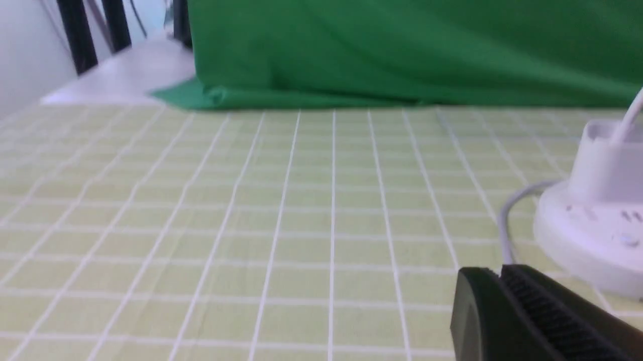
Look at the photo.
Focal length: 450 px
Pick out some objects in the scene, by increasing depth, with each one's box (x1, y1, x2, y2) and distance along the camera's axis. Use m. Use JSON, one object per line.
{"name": "white plastic device", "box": [534, 90, 643, 300], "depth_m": 0.346}
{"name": "green cloth", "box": [155, 0, 643, 109], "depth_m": 0.651}

